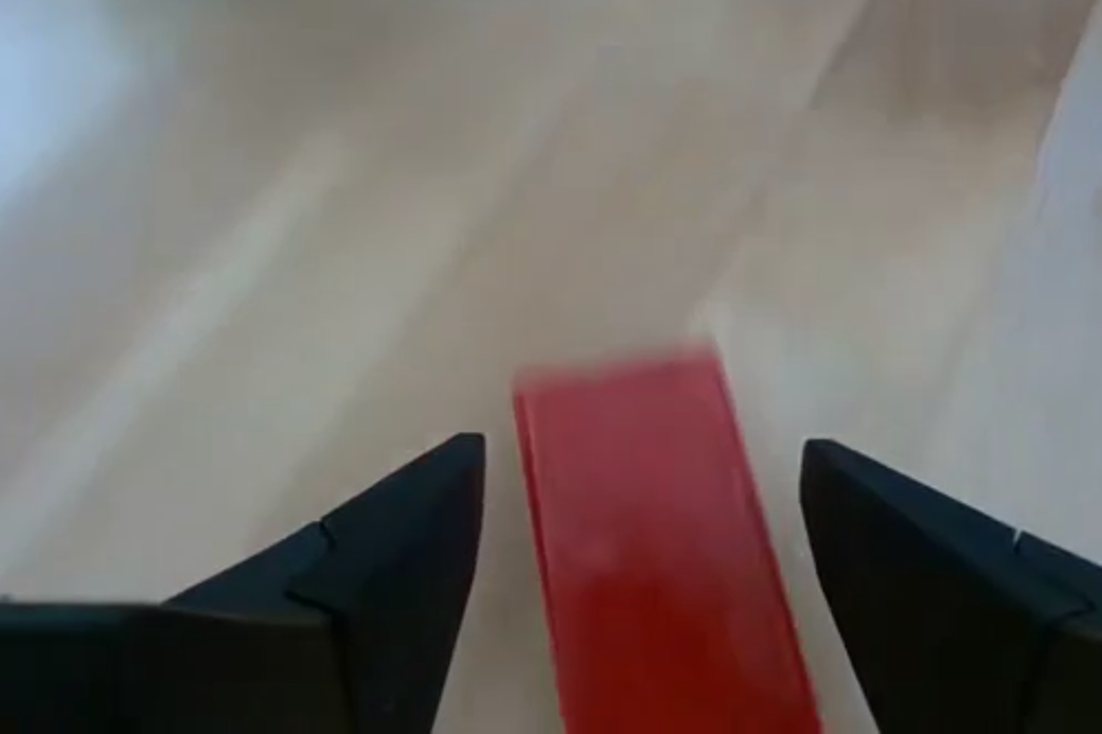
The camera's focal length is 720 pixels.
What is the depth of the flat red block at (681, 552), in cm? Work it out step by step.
Actual span ≈ 3.5 cm
Edges: (541, 574), (769, 539)
Apparent span = sqrt((769 - 541)^2 + (574 - 539)^2) = 231 px
Distance from the camera = focal length * actual span / apparent span = 720 * 3.5 / 231 = 10.9 cm
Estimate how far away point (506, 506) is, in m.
0.125
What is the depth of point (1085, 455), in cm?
12.5
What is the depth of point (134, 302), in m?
0.145
